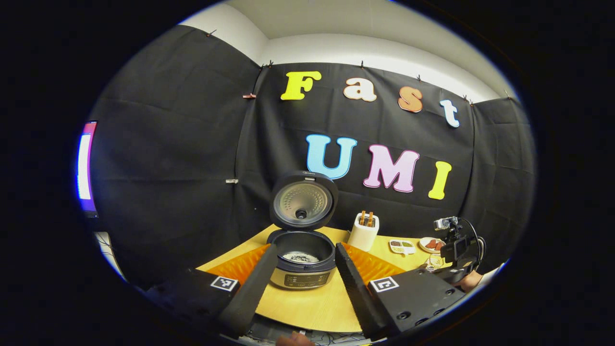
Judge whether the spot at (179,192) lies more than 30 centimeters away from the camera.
Yes
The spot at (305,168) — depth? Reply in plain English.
Around 107.6 centimeters.
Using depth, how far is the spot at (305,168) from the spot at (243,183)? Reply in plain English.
approx 49.9 centimeters
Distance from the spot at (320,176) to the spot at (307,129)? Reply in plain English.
Just about 67.2 centimeters.
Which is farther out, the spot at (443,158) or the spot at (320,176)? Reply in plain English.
The farther one is the spot at (443,158).
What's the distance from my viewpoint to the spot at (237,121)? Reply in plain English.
Looks like 100.6 centimeters.
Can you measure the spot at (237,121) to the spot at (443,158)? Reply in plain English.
My estimate is 156.2 centimeters.
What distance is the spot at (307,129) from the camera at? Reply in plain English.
Roughly 105.1 centimeters from the viewpoint.
